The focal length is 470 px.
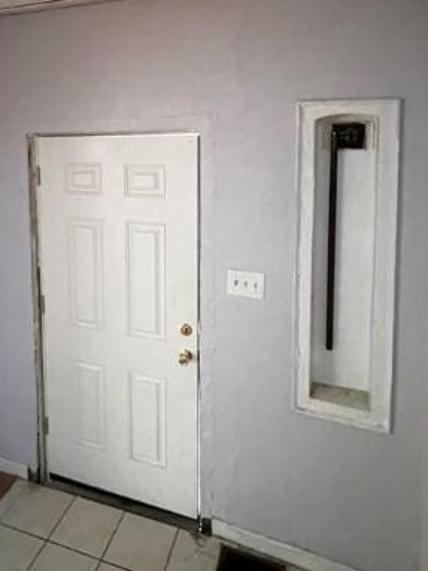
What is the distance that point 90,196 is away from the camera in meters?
2.16

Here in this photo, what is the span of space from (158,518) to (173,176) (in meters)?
1.69

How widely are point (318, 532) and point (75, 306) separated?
1436mm

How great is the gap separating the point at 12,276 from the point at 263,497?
156 centimetres

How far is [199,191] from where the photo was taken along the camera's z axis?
6.63 feet

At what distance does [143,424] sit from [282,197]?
1330 millimetres

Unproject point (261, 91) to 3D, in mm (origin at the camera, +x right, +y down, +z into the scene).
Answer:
(195, -790, 1819)

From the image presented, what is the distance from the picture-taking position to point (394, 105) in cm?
173

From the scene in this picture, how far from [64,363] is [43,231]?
27.6 inches

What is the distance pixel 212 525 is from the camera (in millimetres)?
2537

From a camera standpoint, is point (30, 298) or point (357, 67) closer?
point (357, 67)

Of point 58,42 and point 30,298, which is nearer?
point 58,42

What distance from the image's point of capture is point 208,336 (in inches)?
88.0

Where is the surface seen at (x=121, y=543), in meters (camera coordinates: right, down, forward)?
(-0.46, 1.15, 2.46)

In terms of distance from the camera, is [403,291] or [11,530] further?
[11,530]

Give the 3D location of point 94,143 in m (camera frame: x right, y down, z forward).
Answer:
(-0.56, -0.67, 2.06)

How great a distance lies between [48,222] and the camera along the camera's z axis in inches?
88.8

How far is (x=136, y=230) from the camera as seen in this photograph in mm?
2162

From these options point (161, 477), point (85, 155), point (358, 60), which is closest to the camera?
point (358, 60)

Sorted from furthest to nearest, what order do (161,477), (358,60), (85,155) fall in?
(161,477)
(85,155)
(358,60)

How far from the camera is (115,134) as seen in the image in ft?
6.62

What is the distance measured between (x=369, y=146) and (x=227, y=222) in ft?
2.10

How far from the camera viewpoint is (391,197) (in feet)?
6.03
